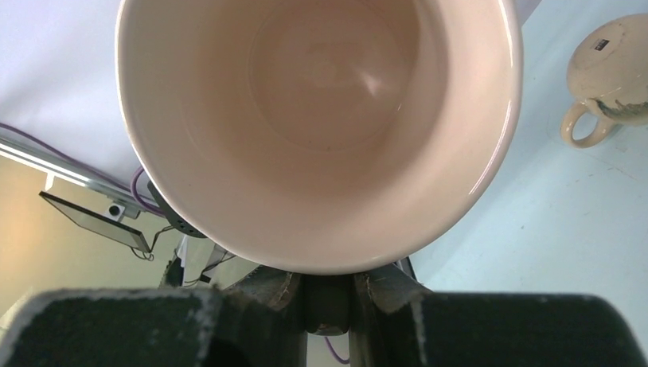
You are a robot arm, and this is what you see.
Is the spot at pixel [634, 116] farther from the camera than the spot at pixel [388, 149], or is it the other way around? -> The spot at pixel [634, 116].
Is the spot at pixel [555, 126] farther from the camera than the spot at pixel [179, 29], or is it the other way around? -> The spot at pixel [555, 126].
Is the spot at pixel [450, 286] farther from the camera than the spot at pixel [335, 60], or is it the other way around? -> The spot at pixel [450, 286].
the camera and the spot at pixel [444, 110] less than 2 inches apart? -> Nope.
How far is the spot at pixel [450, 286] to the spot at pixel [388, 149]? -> 17.5 inches.
